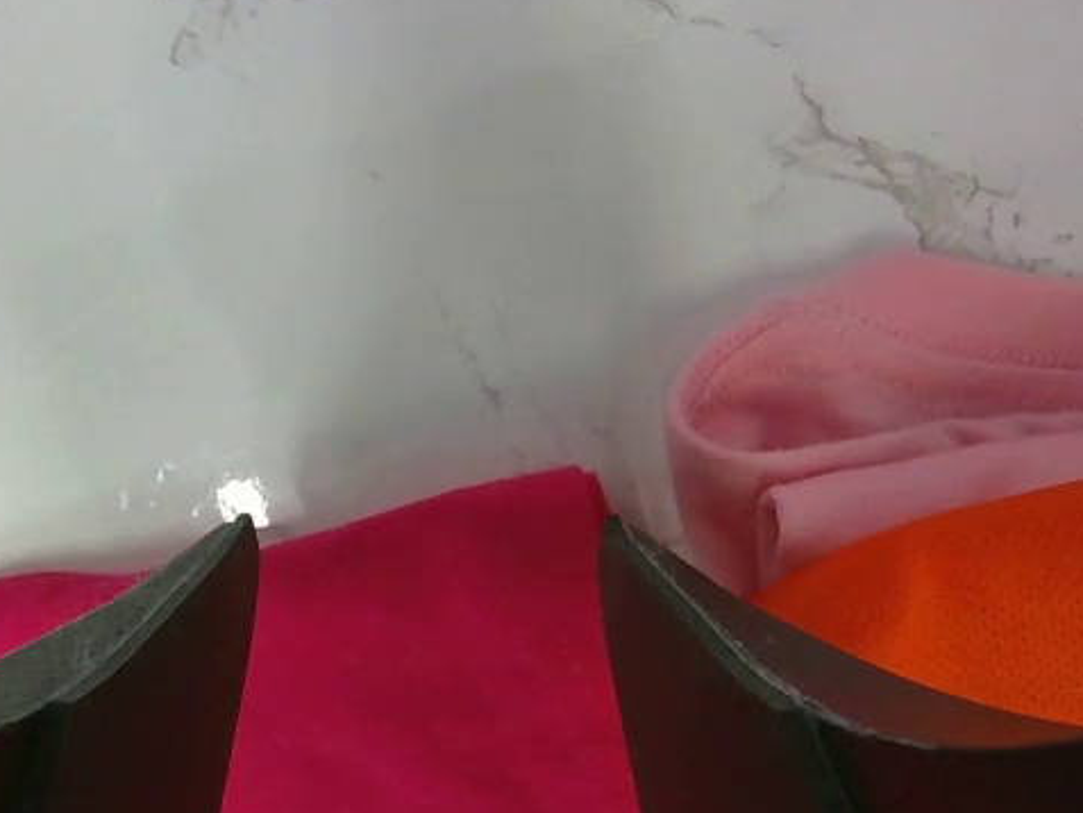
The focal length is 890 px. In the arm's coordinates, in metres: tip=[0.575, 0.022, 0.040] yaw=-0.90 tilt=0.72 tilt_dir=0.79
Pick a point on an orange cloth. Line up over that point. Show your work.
Orange cloth: at (1009, 582)
Where the gripper would land: (436, 519)
Error right in the image ≈ 0.082 m
Error up in the image ≈ 0.004 m
Image right, in the arm's axes = (cos(yaw), sin(yaw)) = (cos(-0.90), sin(-0.90)) = (0.622, -0.783)
Image up, in the arm's axes = (-sin(yaw), cos(yaw)) = (0.783, 0.622)
Move = error right × image right + error up × image up = 0.082 × (0.622, -0.783) + 0.004 × (0.783, 0.622) = (0.054, -0.062) m
New position = tip + move = (0.575, 0.022) + (0.054, -0.062) = (0.629, -0.040) m
Length of the move = √(0.054² + (-0.062)²) = 0.082 m
Lined up already (within 0.02 m)? 0.082 ≥ 0.02, so no
